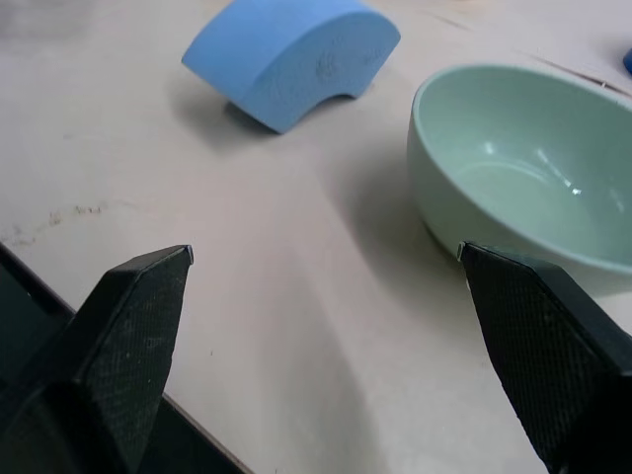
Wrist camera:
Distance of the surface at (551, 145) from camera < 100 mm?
No.
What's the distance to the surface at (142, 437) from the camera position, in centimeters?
7.0 cm.
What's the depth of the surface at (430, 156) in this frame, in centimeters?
15.4 cm.
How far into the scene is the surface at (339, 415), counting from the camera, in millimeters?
154 mm.
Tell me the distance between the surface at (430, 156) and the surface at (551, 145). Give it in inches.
4.8 in.
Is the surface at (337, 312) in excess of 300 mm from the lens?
No.
